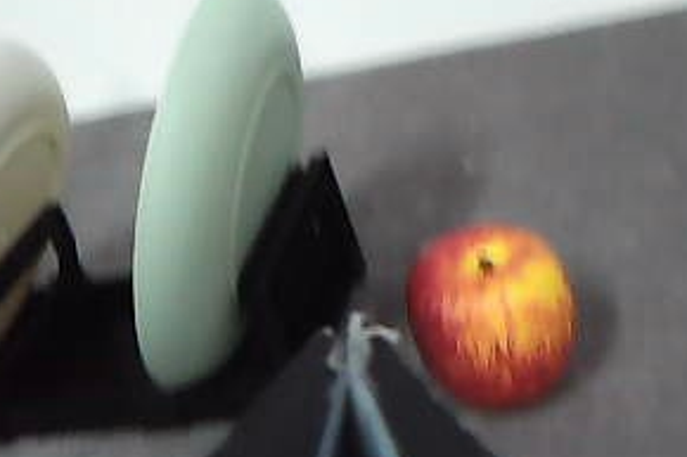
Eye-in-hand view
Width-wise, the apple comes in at 2.7 inches.
